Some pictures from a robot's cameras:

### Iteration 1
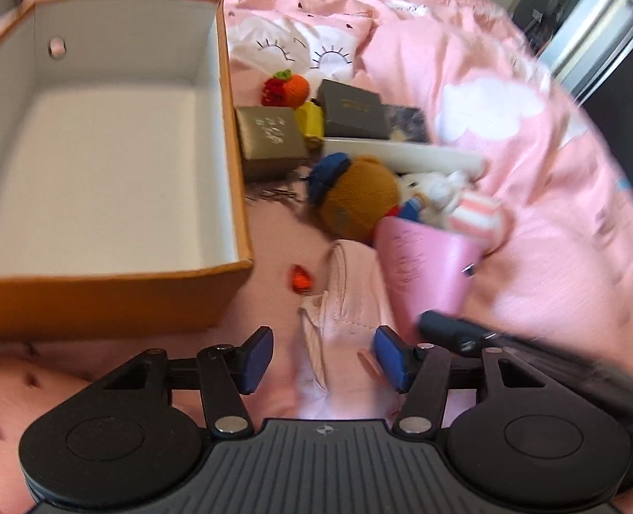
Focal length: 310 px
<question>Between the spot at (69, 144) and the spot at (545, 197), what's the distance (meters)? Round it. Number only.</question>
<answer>0.49</answer>
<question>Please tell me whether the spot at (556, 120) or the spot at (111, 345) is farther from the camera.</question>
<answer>spot at (556, 120)</answer>
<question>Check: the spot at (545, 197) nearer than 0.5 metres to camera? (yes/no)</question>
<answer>Yes</answer>
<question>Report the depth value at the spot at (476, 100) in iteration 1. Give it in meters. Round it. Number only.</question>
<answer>0.30</answer>

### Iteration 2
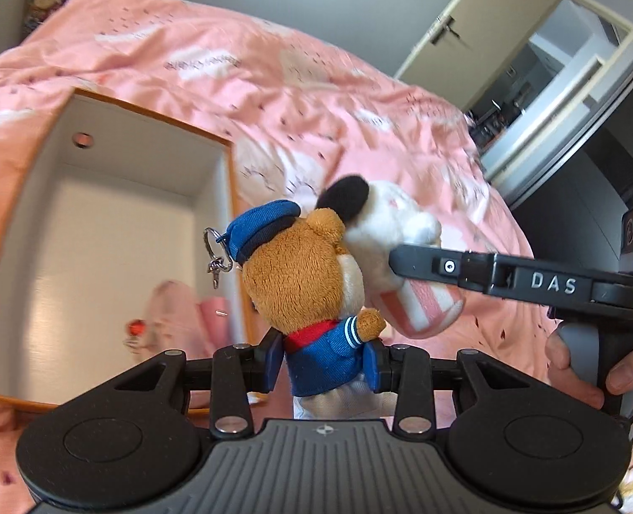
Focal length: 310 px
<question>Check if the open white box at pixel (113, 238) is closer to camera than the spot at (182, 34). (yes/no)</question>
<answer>Yes</answer>
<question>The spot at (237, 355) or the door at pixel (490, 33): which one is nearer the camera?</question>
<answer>spot at (237, 355)</answer>

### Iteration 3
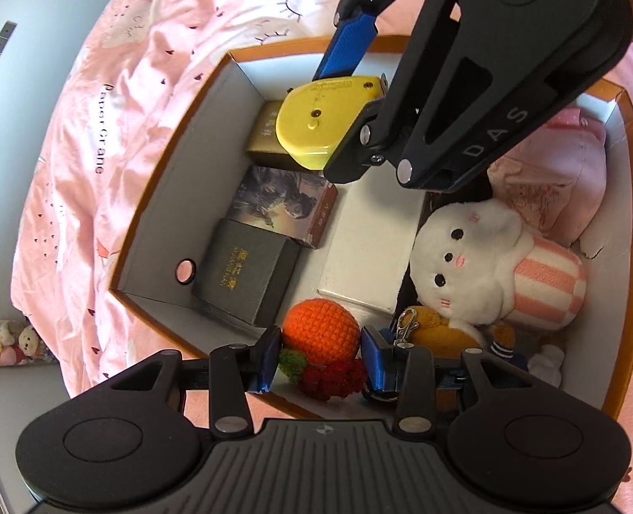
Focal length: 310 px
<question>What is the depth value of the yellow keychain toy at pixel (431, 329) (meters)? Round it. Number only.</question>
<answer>0.16</answer>
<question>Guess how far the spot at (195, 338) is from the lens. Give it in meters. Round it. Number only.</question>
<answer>0.18</answer>
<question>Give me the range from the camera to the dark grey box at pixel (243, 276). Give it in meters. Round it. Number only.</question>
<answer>0.25</answer>
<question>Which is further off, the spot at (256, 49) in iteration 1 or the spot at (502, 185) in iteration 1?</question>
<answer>spot at (256, 49) in iteration 1</answer>
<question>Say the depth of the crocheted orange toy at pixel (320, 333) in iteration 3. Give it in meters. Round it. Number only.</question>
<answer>0.14</answer>
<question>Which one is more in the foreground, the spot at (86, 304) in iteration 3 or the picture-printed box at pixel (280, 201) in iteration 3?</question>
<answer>picture-printed box at pixel (280, 201) in iteration 3</answer>
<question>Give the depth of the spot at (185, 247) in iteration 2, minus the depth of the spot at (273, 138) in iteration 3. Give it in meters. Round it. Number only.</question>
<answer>0.12</answer>
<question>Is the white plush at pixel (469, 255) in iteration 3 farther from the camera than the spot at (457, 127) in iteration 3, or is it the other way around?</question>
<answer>white plush at pixel (469, 255) in iteration 3</answer>
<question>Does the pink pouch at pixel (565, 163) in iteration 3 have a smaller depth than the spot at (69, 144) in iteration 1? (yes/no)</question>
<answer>Yes</answer>
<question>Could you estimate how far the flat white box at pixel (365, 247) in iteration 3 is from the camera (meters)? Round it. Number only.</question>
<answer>0.22</answer>
